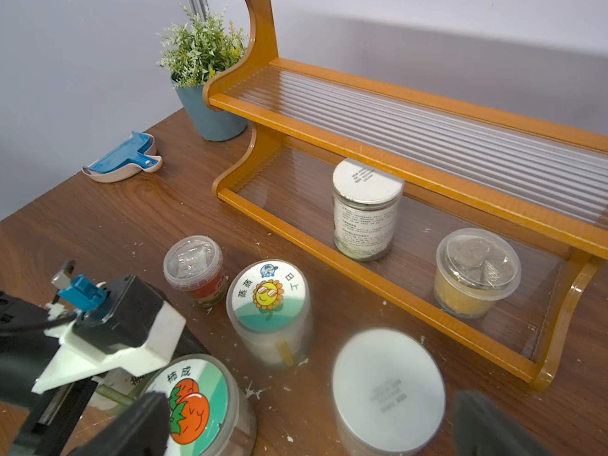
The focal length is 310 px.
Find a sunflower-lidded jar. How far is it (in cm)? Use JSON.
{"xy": [269, 294], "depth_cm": 31.7}
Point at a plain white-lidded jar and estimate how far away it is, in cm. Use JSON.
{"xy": [389, 390], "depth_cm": 23.7}
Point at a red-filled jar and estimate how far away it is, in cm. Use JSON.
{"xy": [196, 275], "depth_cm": 36.8}
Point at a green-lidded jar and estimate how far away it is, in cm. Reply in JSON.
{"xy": [211, 440], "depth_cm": 23.6}
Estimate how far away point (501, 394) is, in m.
0.32
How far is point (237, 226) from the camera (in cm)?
51.2
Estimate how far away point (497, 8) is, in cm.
43.0
